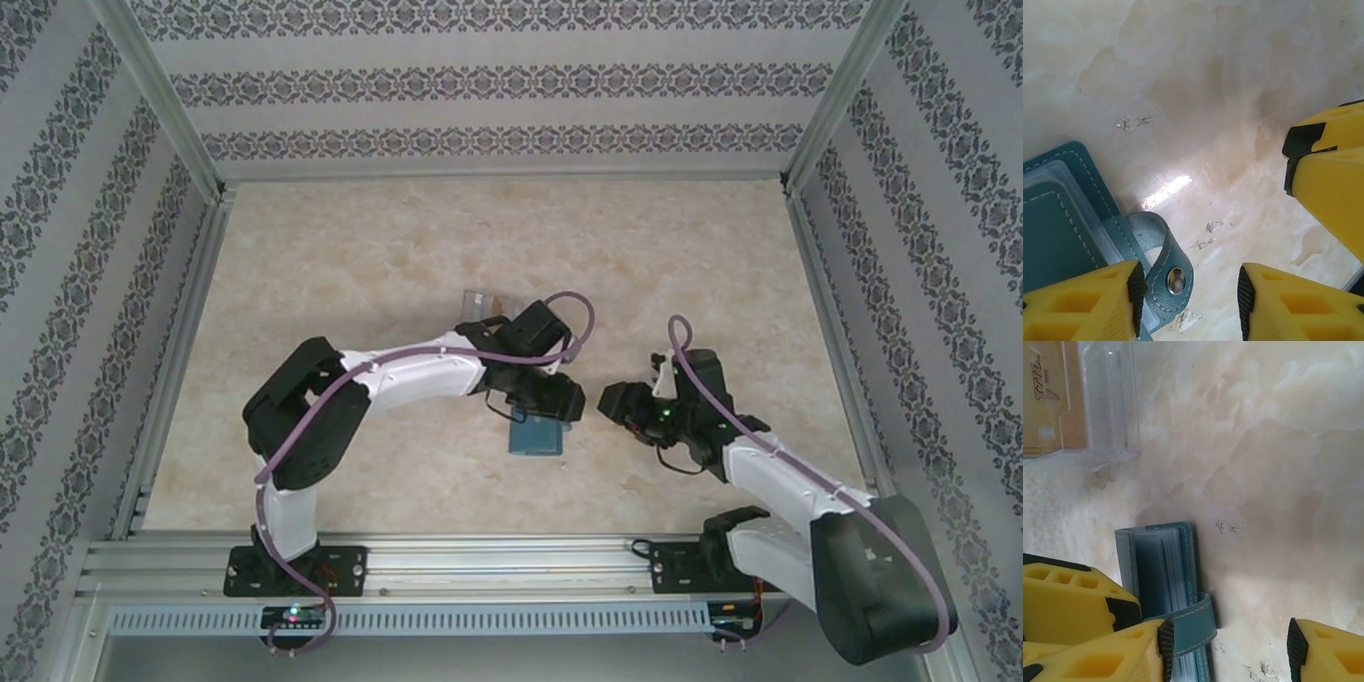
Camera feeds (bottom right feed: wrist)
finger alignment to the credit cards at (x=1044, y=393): left by 14 centimeters, then up by 7 centimeters
